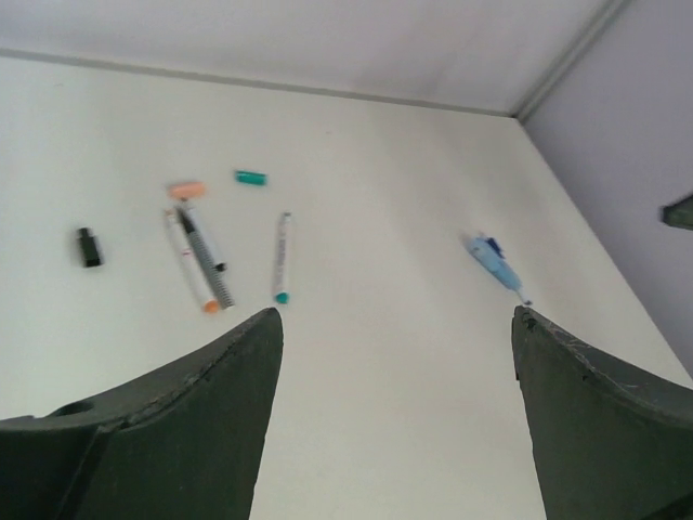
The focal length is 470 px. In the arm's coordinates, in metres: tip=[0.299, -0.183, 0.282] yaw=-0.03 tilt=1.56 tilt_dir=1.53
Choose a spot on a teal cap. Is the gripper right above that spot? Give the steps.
Teal cap: at (248, 178)
Going straight down, the gripper lands at: (228, 493)
Gap right in the picture ≈ -0.050 m (as if seen from straight overhead; perspective puts the point's pixel right of the landing spot)
Gap up in the picture ≈ 0.308 m
Picture right, in the arm's axes = (cos(yaw), sin(yaw)) = (cos(-0.03), sin(-0.03)) = (1.000, -0.030)
Picture up, in the arm's axes = (-sin(yaw), cos(yaw)) = (0.030, 1.000)
Move = gap right × picture right + gap up × picture up = -0.050 × (1.000, -0.030) + 0.308 × (0.030, 1.000) = (-0.041, 0.309) m
Target = tip + move = (0.299, -0.183) + (-0.041, 0.309) = (0.258, 0.126) m
Length of the move = √((-0.041)² + 0.309²) = 0.312 m
Lined up (within 0.02 m)? 0.312 ≥ 0.02, so no
